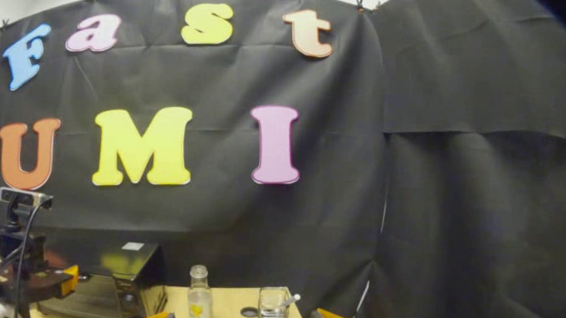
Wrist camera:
Pixel (282, 183) lies at roughly 910mm from the camera.
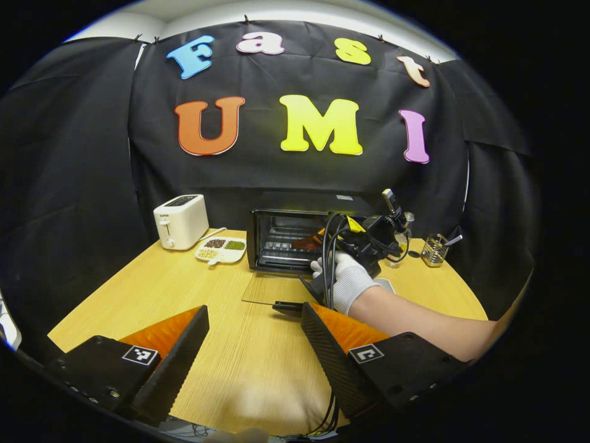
The white knitted glove at (346, 278) lies at roughly 257mm from the camera.
